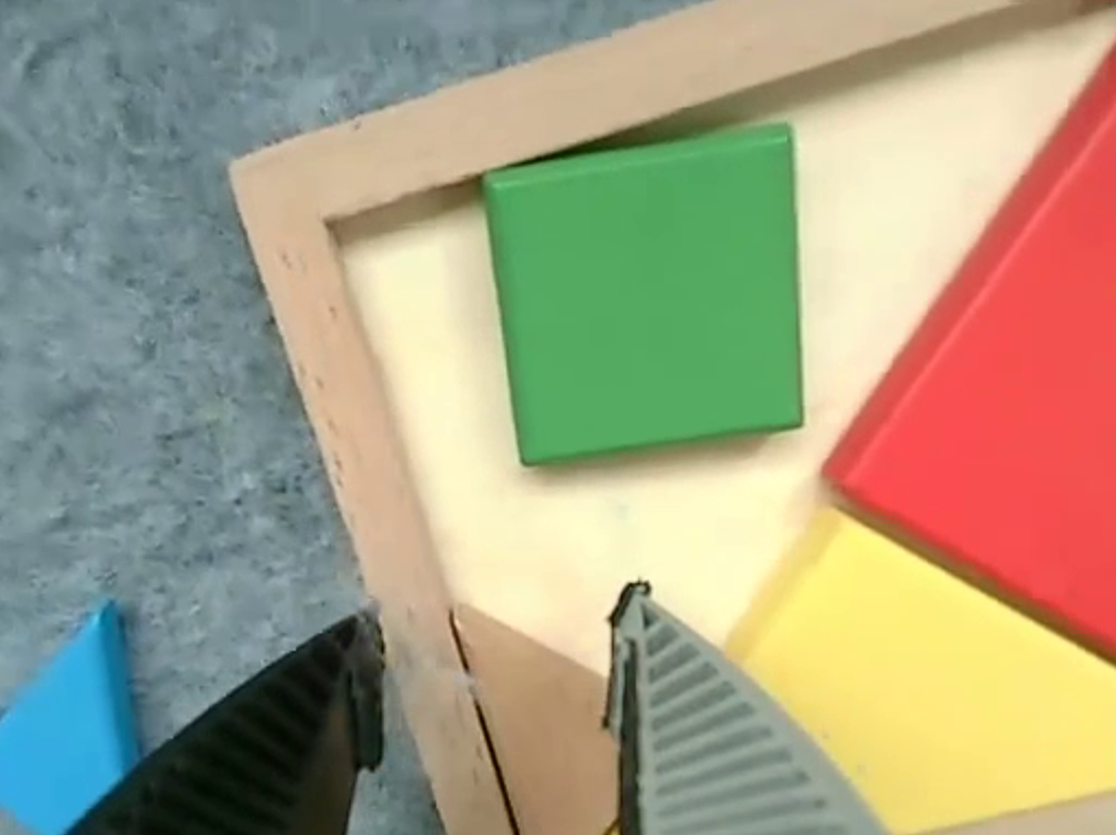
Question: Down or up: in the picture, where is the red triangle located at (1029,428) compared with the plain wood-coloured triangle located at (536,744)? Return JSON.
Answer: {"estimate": "up"}

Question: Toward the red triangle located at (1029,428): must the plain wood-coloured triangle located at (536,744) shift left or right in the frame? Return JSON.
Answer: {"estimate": "right"}

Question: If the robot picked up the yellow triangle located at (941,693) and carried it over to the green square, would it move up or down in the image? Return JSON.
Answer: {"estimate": "up"}

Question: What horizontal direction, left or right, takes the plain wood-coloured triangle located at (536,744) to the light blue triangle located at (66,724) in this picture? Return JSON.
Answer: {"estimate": "left"}

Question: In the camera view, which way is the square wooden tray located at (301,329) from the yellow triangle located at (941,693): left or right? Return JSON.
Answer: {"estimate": "left"}

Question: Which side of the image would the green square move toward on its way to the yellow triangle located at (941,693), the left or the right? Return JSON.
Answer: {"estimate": "right"}

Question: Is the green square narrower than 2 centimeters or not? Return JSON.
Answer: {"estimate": false}

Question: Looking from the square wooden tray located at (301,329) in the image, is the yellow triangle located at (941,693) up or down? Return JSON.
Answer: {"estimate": "down"}

